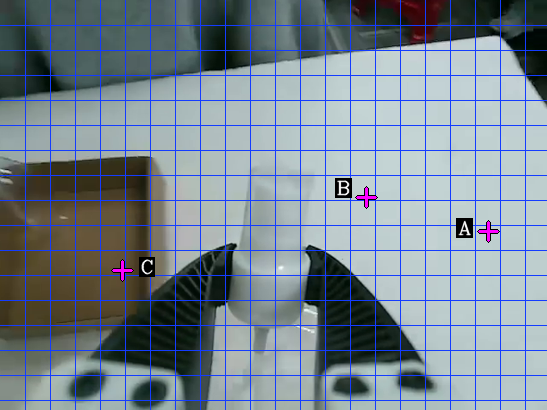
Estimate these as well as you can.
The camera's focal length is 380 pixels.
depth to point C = 38.1 cm
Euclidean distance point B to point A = 13.9 cm
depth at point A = 43.3 cm
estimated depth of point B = 44.5 cm
